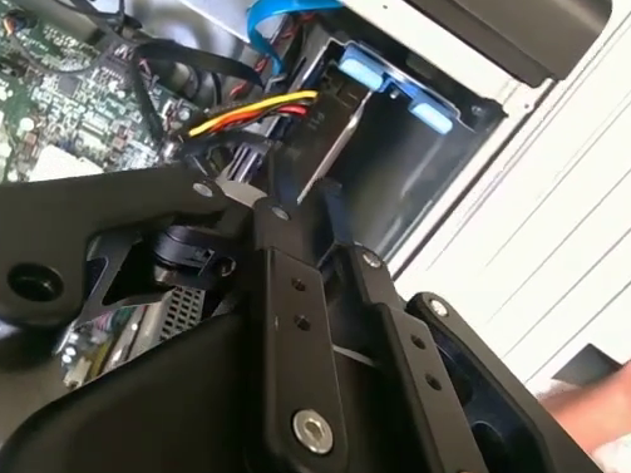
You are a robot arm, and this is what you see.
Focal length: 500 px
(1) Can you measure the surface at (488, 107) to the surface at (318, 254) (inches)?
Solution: 3.8in
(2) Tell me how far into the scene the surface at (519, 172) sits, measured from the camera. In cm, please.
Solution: 37.4cm
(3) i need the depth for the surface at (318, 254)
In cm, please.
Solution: 13.3cm
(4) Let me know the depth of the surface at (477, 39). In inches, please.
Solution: 6.4in
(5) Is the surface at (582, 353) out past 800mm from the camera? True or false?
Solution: false
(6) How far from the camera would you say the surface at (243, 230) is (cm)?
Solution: 11.5cm
